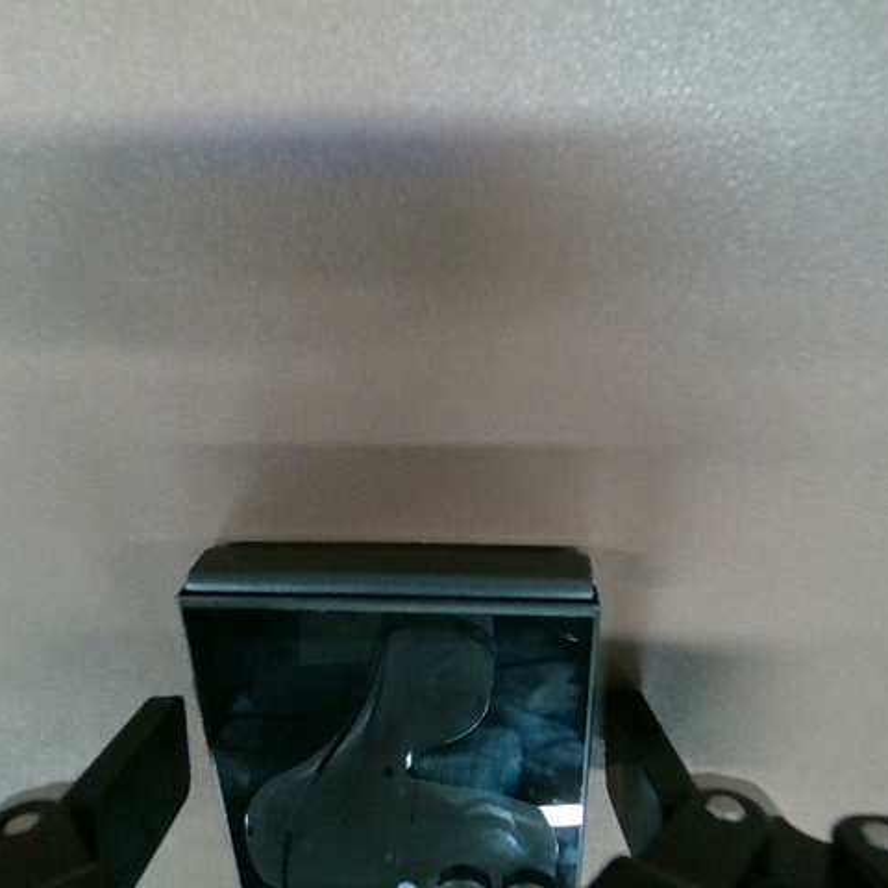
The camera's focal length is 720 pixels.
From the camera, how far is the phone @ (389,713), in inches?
Estimated at 5.1 in.
